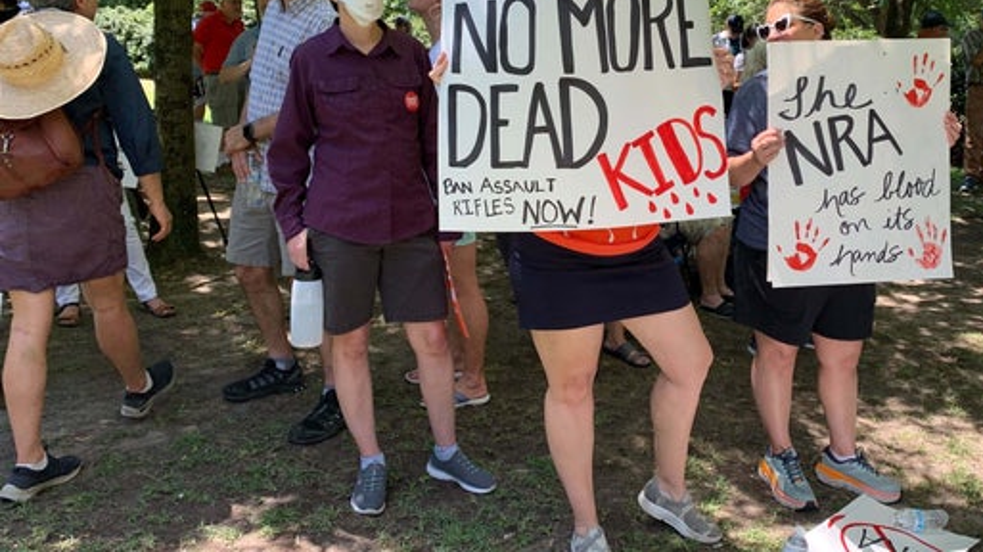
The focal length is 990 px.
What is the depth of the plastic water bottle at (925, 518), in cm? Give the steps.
Opposite edges: (895, 517), (949, 520)
Actual size ≈ 17.6 cm
Size in pixels = √((949 - 895)² + (520 - 517)²) = 54 px
Depth = focal length × actual size / size in pixels = 990 × 17.6 / 54 = 322.7 cm
